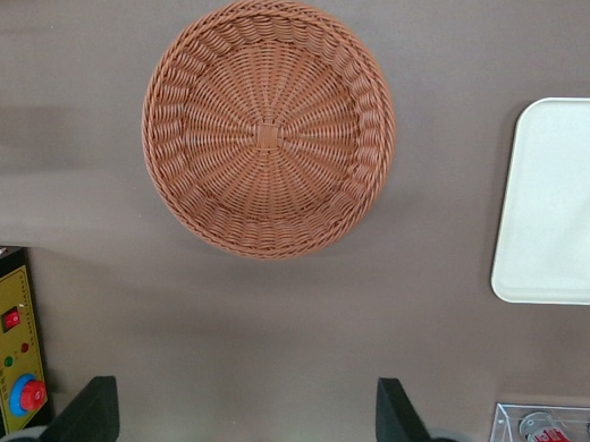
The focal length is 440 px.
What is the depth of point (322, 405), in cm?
68.0
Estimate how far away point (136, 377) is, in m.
0.69
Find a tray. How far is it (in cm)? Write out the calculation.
Location: (553, 193)
Edges: (566, 99), (566, 304)
Size in the image = 304 - 99 = 205 px
Actual size ≈ 27.1 cm
Depth = focal length × actual size / size in the image = 440 × 27.1 / 205 = 58.2 cm
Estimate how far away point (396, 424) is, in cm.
11.9
